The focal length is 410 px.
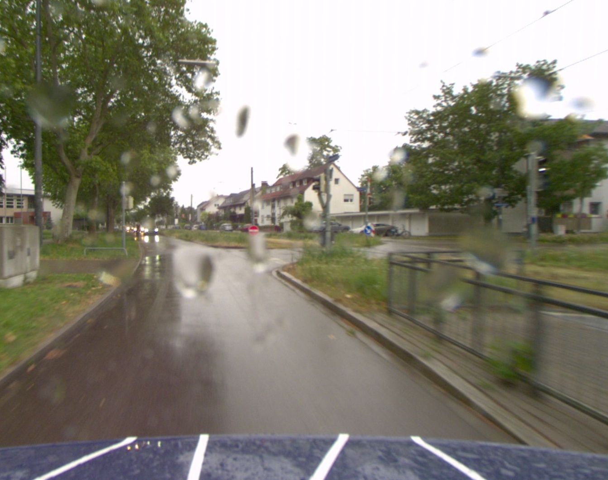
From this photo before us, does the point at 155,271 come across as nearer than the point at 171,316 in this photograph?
No

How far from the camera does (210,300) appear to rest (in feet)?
28.9

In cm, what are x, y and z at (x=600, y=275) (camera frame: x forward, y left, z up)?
(1356, -761, -94)

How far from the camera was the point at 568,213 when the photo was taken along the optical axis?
40.3 metres

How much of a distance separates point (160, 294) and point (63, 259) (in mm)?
7504

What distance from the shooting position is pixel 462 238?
3657cm

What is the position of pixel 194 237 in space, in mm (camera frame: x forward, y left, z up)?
(34402, 9748, 152)

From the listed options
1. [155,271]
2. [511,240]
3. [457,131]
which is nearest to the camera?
[155,271]

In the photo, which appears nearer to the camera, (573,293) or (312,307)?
(312,307)

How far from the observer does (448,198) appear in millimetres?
34061

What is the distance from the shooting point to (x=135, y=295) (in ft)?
30.1

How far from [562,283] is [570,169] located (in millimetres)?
26085

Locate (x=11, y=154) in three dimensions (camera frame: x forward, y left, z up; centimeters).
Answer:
(1854, 1539, 450)

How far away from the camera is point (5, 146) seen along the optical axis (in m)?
20.6

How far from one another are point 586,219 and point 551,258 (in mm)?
28497

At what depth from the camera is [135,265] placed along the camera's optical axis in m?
15.4

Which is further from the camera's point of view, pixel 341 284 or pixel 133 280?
pixel 133 280

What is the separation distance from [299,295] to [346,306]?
7.31 feet

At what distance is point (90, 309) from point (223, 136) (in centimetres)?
2210

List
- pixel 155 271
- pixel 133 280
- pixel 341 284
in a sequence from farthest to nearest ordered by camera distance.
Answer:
pixel 155 271 → pixel 133 280 → pixel 341 284

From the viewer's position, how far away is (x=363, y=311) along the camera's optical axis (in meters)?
7.21

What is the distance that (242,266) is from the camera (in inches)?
594

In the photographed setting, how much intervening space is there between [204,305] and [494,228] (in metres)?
39.7
